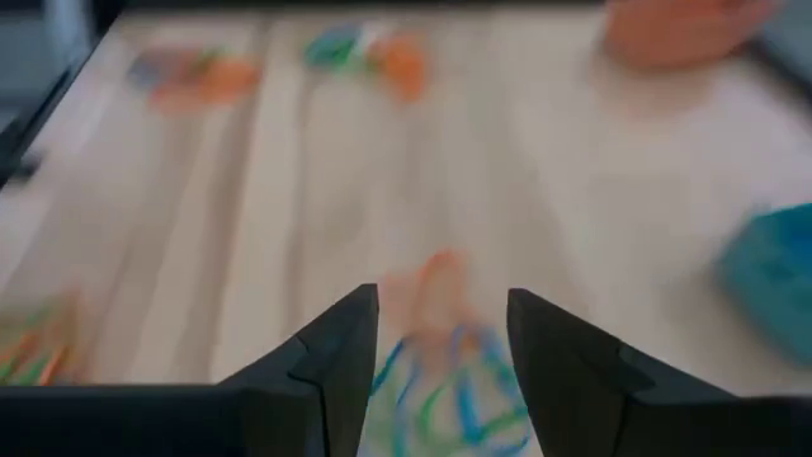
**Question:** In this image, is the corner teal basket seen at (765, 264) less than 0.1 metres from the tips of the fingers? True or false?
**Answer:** false

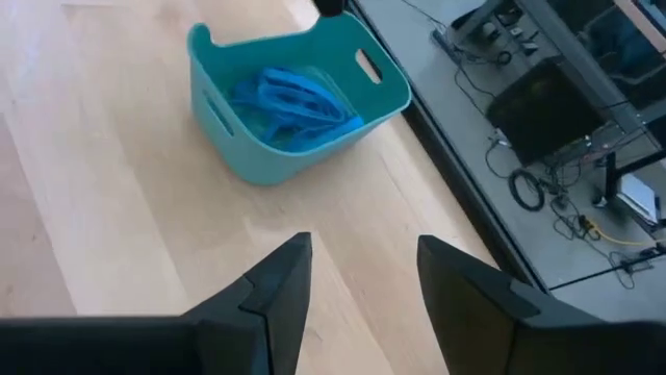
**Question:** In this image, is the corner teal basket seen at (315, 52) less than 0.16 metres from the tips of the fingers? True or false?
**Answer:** false

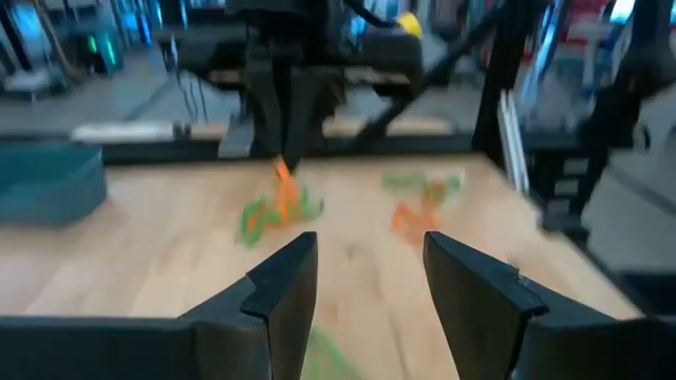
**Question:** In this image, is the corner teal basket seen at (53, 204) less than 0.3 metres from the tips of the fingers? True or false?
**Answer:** false

